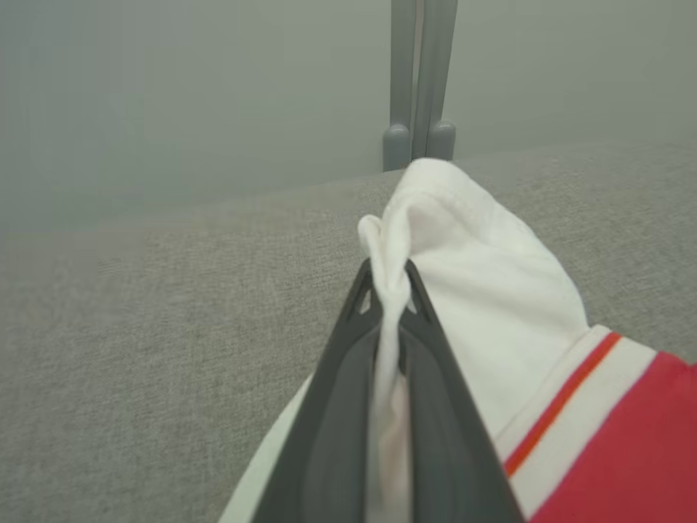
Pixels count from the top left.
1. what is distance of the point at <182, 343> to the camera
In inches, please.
Its depth is about 6.1 inches.
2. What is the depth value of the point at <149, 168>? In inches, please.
That's 18.9 inches.
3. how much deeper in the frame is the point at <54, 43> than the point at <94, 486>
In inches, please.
It's 9.6 inches deeper.
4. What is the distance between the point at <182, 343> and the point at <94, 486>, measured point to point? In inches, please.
2.1 inches or so.
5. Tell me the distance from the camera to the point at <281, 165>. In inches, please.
Its depth is about 20.1 inches.
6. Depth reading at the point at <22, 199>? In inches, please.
Approximately 19.0 inches.
